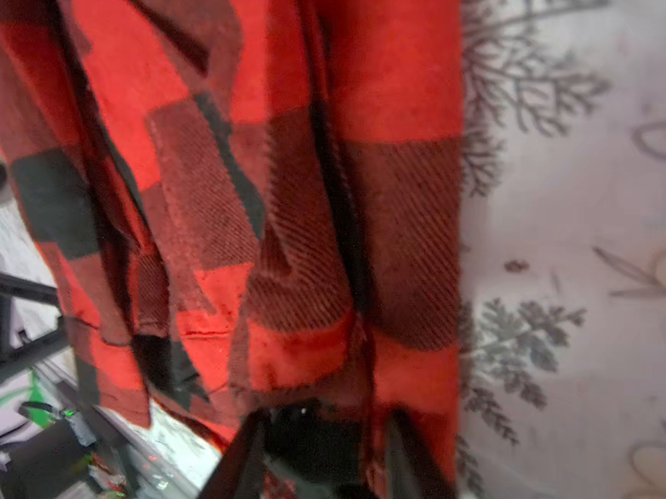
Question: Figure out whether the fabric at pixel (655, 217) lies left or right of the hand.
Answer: The fabric at pixel (655, 217) is positioned to the gripper's right.

